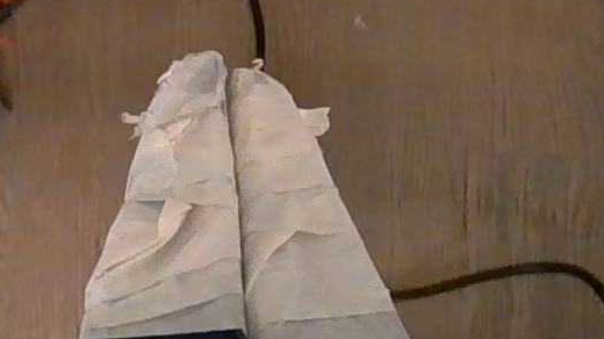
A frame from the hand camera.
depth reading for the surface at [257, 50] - 27.1 inches
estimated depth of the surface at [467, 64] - 28.5 inches
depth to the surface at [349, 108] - 27.5 inches
